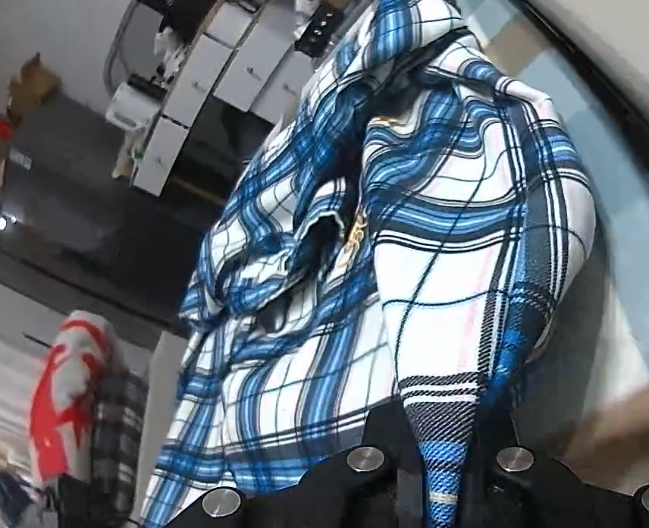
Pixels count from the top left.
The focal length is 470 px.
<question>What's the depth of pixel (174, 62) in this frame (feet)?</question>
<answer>5.5</answer>
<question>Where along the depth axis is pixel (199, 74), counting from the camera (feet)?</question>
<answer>5.4</answer>
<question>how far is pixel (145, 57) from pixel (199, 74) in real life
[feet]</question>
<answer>1.7</answer>
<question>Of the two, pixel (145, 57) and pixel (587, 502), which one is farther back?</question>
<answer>pixel (145, 57)</answer>
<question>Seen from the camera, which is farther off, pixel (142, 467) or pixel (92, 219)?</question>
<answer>pixel (92, 219)</answer>
